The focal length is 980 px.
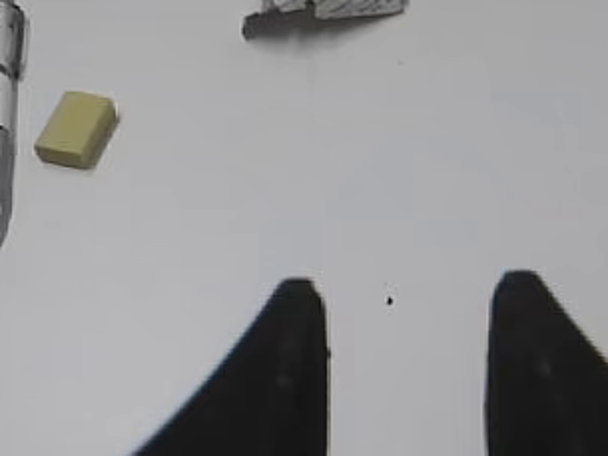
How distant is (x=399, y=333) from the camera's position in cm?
35.8

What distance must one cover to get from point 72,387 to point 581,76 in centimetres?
24.1

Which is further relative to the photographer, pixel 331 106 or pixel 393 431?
pixel 331 106

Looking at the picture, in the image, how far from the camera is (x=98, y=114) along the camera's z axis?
41.3 cm

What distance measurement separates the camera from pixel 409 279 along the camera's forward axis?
14.56 inches

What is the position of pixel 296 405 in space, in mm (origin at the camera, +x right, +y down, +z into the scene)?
(-1, 17, 94)

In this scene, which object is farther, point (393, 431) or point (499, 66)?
point (499, 66)

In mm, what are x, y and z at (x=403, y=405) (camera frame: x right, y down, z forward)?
(35, 61, 344)

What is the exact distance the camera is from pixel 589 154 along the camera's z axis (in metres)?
0.393

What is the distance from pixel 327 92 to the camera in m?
0.422

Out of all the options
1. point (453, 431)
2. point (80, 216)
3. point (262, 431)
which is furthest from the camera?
point (80, 216)

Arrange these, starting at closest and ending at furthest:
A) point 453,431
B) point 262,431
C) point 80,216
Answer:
point 262,431
point 453,431
point 80,216

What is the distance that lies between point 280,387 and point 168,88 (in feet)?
1.149

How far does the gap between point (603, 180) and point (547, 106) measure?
0.043 m

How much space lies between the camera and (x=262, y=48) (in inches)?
17.30

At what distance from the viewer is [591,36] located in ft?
1.405

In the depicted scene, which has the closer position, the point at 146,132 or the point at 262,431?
the point at 262,431

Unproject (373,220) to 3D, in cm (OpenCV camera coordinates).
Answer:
(2.7, -0.3, 38.5)

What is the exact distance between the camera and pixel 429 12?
443 mm

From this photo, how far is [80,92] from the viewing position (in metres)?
0.419

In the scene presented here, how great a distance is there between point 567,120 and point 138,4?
0.204m

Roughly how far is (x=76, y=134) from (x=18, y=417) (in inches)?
4.53

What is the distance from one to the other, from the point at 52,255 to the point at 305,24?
0.494 feet
